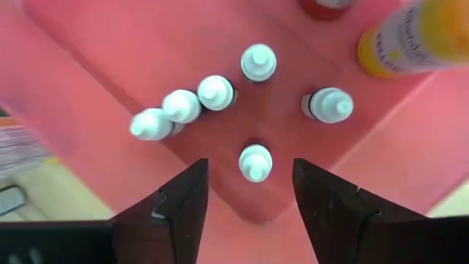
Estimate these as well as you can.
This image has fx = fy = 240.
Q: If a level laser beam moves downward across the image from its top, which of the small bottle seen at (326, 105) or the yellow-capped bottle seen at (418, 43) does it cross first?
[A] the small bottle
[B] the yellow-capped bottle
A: B
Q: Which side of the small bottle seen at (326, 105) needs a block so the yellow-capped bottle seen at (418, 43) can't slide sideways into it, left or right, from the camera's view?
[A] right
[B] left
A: A
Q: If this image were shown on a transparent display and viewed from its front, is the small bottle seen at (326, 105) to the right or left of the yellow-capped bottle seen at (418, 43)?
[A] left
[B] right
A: A
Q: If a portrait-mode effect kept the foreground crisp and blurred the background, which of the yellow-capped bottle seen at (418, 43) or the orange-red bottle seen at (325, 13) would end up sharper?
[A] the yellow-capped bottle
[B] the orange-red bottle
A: A
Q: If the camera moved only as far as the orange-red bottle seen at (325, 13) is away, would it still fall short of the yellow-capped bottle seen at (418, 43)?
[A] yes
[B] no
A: B
